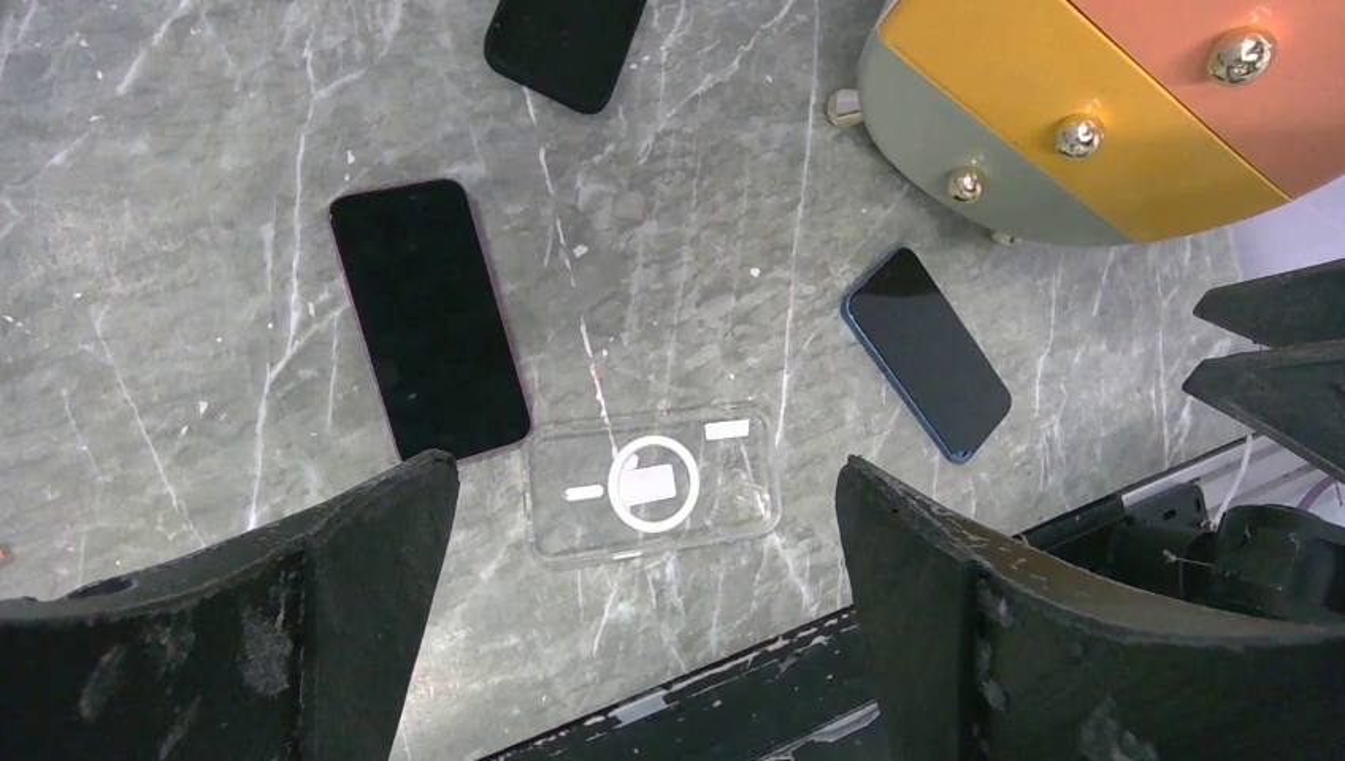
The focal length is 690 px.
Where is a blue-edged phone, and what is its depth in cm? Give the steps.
Position in the image: (928, 354)
Edges: (869, 273), (987, 439)
Size in pixels = √((987 − 869)² + (439 − 273)²) = 204 px
Real size ≈ 14.8 cm
Depth = focal length × real size / size in pixels = 690 × 14.8 / 204 = 50.1 cm
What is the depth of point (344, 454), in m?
0.345
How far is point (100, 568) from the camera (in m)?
0.307
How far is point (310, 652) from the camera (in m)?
0.090
